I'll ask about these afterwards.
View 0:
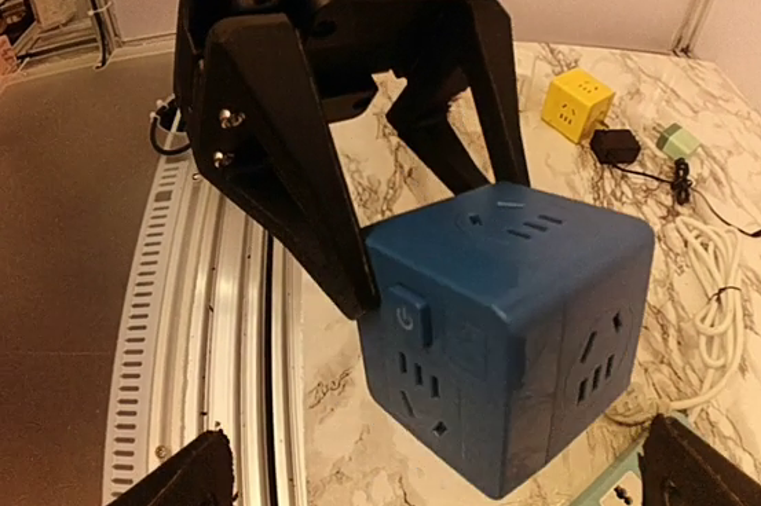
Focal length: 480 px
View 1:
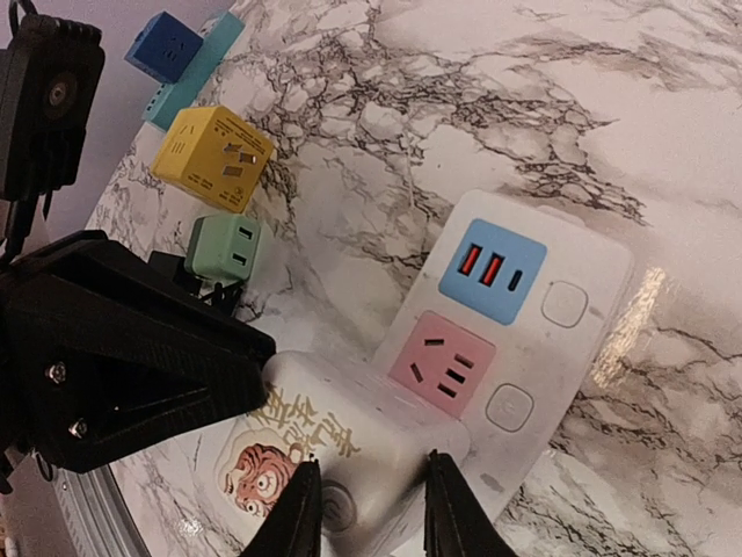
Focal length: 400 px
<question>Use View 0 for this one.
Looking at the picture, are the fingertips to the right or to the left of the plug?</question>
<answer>Left</answer>
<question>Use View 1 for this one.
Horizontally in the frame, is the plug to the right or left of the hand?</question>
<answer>Left</answer>
